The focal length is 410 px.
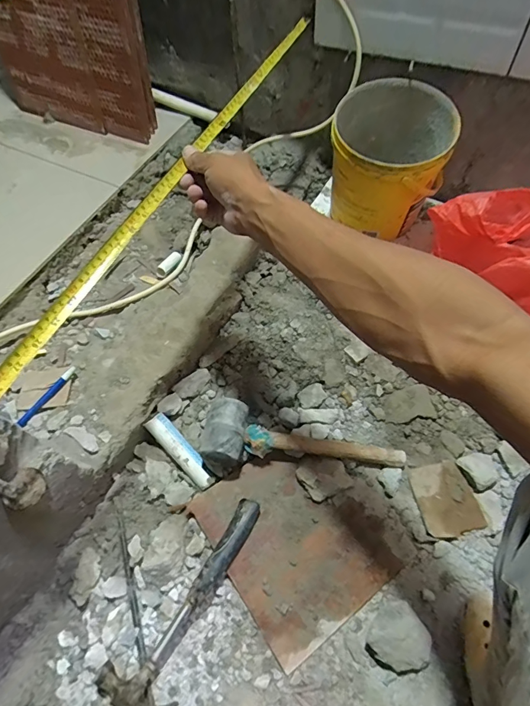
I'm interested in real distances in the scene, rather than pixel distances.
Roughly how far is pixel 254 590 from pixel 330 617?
104mm

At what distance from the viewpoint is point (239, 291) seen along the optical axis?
766 millimetres

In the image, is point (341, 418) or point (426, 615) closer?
point (426, 615)

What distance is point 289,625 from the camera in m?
0.52

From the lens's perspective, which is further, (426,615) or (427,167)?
(427,167)

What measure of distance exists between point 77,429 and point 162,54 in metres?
0.77

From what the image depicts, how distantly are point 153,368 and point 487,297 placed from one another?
487mm

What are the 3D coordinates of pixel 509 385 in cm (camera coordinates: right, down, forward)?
(14.6, 1.9, 24.4)

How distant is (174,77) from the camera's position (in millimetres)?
874

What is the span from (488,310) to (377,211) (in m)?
0.45

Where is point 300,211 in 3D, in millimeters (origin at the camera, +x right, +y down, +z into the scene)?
(33, -132, 383)

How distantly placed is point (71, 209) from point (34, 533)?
57.2 cm

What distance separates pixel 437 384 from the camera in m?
0.31

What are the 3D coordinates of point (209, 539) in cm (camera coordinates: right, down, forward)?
(-7.9, 26.3, 57.5)

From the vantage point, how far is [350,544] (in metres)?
0.57

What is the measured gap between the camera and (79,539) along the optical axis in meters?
0.57

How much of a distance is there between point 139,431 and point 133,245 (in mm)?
388

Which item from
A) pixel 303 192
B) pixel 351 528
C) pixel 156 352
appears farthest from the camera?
pixel 303 192

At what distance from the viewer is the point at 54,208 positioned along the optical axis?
77.9cm

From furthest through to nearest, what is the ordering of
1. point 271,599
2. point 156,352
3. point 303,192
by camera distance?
1. point 303,192
2. point 156,352
3. point 271,599

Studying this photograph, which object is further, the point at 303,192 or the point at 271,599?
the point at 303,192

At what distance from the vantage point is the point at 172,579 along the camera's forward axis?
55.3 cm

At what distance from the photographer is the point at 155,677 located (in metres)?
0.50
